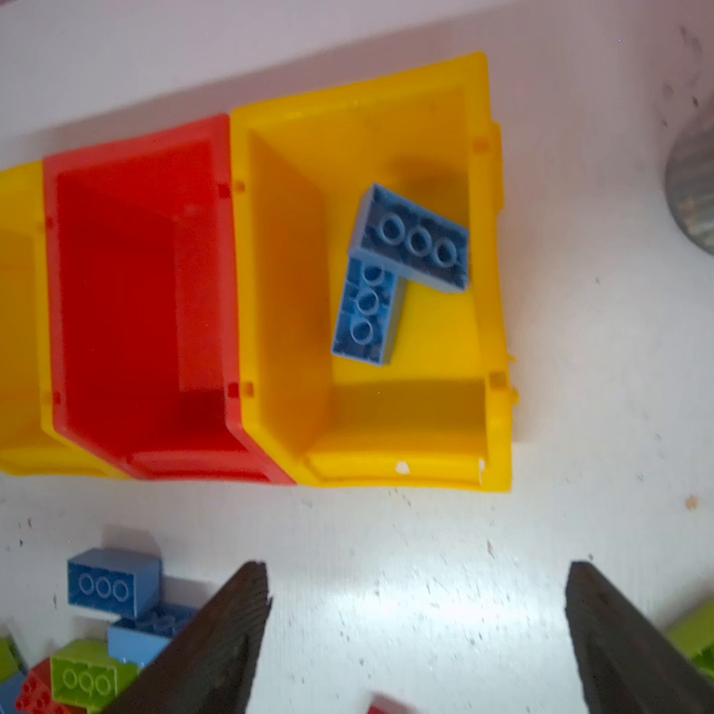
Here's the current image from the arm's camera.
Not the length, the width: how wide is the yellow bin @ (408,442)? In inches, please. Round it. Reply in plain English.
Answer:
The yellow bin @ (408,442) is roughly 5 inches across.
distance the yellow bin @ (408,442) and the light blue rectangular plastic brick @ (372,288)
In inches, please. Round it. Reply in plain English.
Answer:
The straight-line distance between the yellow bin @ (408,442) and the light blue rectangular plastic brick @ (372,288) is 3 inches.
